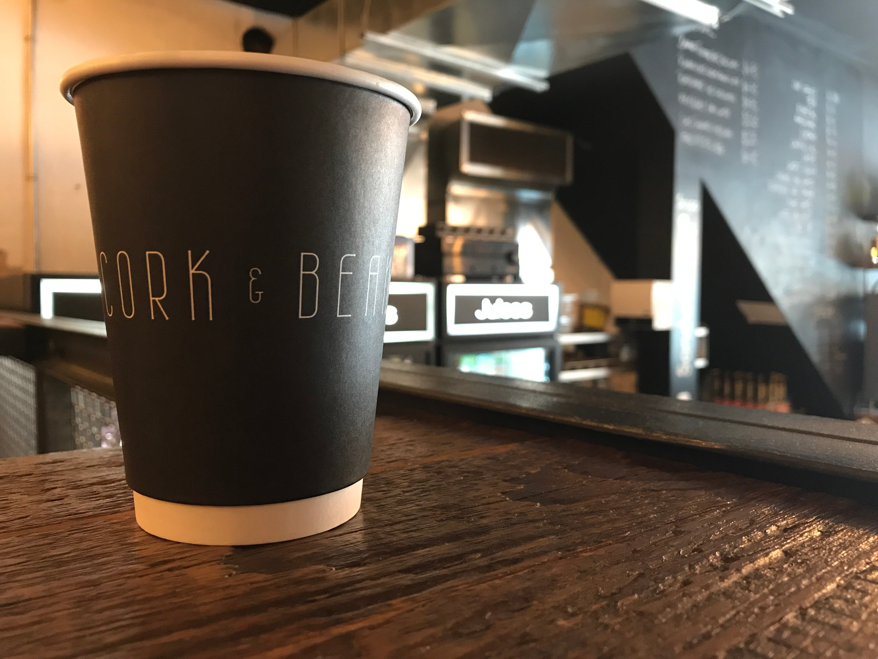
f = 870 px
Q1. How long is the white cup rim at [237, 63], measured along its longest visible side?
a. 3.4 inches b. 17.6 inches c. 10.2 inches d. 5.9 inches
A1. a. 3.4 inches

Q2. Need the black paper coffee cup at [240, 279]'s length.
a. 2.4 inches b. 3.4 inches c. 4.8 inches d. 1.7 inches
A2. c. 4.8 inches

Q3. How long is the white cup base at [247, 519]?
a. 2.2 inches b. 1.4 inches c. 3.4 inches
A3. a. 2.2 inches

